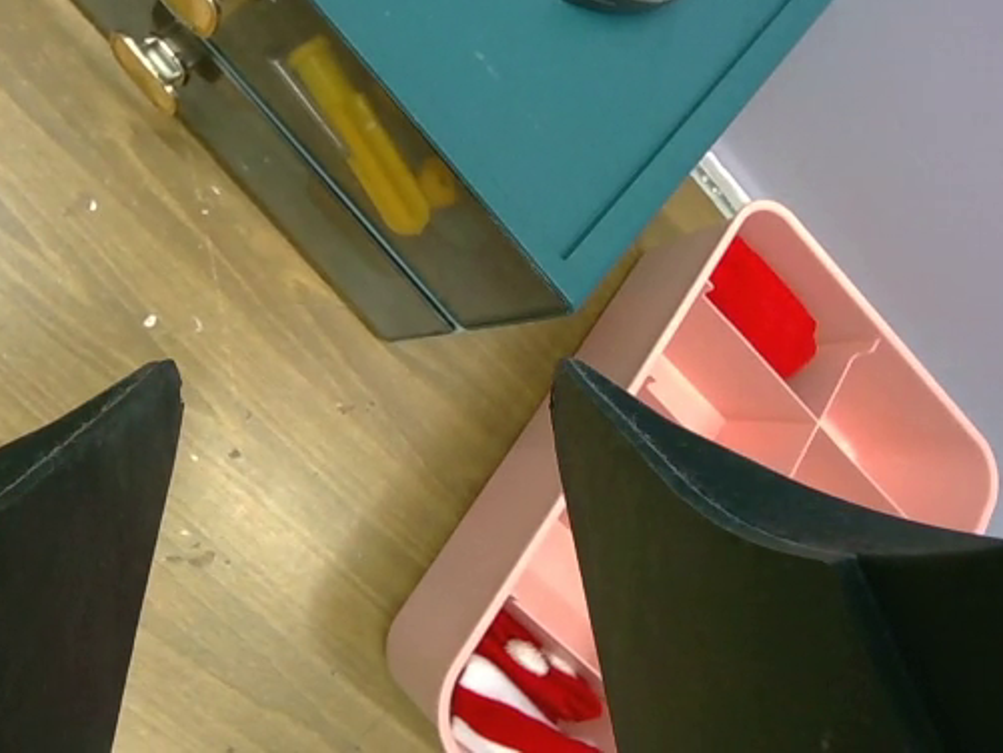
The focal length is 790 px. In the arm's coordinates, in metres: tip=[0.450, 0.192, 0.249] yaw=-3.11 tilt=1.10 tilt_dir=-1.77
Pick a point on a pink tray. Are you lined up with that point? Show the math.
Pink tray: at (863, 427)
Going straight down, the gripper lands at: (183, 406)
Gap right in the image ≈ 0.403 m
Gap up in the image ≈ -0.017 m
Image right, in the arm's axes = (cos(yaw), sin(yaw)) = (cos(-3.11), sin(-3.11)) = (-1.000, -0.032)
Image up, in the arm's axes = (-sin(yaw), cos(yaw)) = (0.032, -1.000)
Move = gap right · image right + gap up · image up = 0.403 · (-1.000, -0.032) + (-0.017) · (0.032, -1.000) = (-0.404, 0.004) m
Goal = tip + move = (0.450, 0.192) + (-0.404, 0.004) = (0.046, 0.196) m
Length of the move = √((-0.404)² + 0.004²) = 0.404 m
Lined up (within 0.02 m)? 0.404 ≥ 0.02, so no
